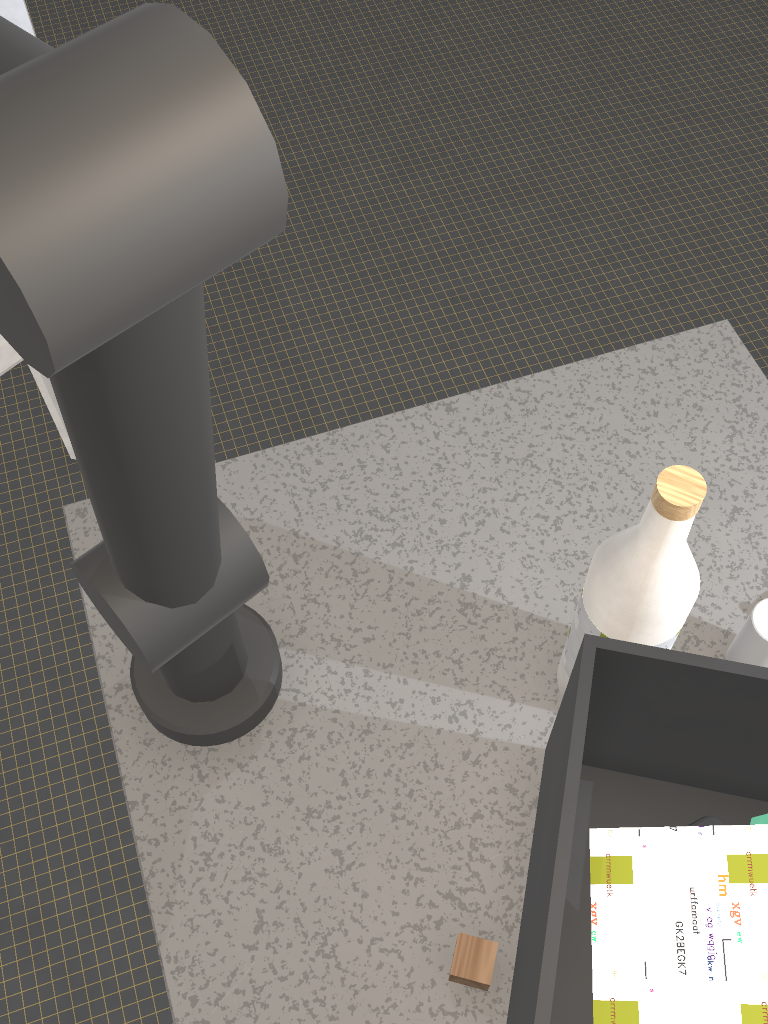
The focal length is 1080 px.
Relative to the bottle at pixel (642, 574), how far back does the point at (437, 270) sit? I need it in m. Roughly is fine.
1.62
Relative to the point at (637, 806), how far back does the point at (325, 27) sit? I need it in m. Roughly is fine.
1.93
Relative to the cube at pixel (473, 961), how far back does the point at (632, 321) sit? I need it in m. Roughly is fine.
1.48
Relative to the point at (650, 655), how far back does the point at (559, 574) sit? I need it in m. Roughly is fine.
0.28
